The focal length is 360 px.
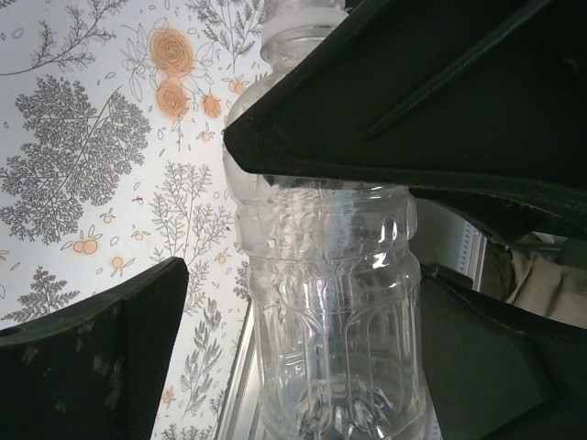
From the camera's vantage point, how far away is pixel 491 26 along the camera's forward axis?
0.076 m

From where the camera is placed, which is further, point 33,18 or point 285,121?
point 33,18

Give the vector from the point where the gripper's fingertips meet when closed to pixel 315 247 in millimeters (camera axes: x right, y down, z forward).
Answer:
(6, -11, -47)

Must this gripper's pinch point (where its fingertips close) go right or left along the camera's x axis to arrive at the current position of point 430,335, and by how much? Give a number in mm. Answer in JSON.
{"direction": "right", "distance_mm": 44}

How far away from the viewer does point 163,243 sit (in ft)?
1.027

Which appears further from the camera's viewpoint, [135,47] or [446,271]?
[446,271]

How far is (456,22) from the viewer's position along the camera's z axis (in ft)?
0.252

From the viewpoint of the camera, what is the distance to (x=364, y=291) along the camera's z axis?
10.5 cm

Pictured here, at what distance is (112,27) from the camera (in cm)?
28.0

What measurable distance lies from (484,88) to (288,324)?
7.9cm

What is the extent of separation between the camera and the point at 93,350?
82 mm

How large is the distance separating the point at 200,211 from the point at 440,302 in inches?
10.46

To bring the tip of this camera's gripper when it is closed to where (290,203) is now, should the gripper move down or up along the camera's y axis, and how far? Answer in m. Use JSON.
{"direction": "up", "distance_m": 0.024}

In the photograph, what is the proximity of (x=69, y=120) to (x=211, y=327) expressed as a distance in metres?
0.215

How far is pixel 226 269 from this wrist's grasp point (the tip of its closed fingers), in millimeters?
218

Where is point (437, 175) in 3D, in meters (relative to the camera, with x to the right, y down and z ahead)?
(0.034, -0.010, 0.081)

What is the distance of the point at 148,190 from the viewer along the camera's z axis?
0.303 meters

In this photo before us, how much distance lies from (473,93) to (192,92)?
0.293 metres

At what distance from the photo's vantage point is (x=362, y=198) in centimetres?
10.4

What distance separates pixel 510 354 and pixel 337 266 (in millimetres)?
46

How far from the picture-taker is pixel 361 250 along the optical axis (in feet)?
0.344

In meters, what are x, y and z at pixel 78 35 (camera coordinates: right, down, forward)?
(-0.158, -0.139, 0.265)

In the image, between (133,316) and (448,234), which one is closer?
(133,316)

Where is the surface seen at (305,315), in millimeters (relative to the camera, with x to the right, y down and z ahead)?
(5, 28, 104)

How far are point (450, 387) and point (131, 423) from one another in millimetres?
90

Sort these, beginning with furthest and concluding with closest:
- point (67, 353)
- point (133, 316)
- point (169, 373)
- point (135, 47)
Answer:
1. point (169, 373)
2. point (135, 47)
3. point (133, 316)
4. point (67, 353)

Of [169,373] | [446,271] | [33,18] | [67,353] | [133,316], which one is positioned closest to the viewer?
[67,353]
